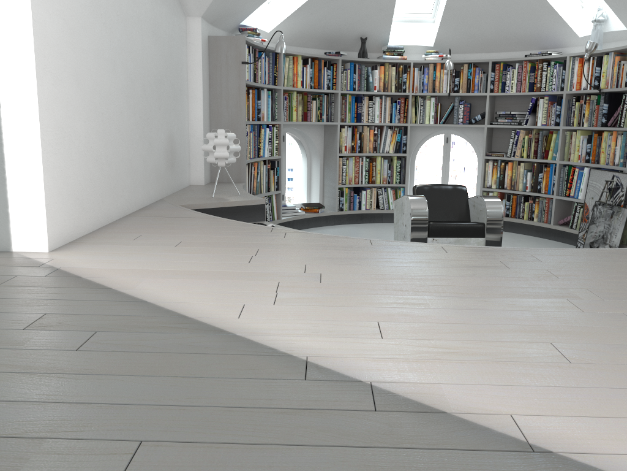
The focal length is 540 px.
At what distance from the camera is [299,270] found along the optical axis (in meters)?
2.22

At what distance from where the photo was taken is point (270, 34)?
609 cm

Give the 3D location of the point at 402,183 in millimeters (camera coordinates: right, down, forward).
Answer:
(1152, -467, 7020)

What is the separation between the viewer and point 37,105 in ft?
7.63

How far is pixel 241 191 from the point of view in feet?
15.2

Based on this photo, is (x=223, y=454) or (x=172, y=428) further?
(x=172, y=428)

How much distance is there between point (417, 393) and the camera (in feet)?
4.03

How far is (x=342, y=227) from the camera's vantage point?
265 inches

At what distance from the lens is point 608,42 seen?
228 inches

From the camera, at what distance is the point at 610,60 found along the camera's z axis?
5420 millimetres

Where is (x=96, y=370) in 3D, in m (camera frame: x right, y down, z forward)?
(-0.52, 0.36, 1.31)

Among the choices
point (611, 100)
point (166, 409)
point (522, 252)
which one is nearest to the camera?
point (166, 409)

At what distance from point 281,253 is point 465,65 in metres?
5.02

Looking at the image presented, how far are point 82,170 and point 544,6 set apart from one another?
16.9ft

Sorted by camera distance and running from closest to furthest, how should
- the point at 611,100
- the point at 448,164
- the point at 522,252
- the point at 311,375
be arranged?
the point at 311,375, the point at 522,252, the point at 611,100, the point at 448,164

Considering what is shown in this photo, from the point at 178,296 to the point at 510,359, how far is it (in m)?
1.08

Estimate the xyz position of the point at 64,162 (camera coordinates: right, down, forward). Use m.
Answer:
(-1.18, -0.27, 2.58)

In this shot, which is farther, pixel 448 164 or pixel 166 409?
pixel 448 164

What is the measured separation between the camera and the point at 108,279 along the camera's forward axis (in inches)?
80.3

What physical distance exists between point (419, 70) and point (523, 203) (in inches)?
84.5

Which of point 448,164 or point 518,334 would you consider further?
point 448,164

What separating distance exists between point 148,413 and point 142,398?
0.22 ft

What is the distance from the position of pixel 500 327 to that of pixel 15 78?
216cm
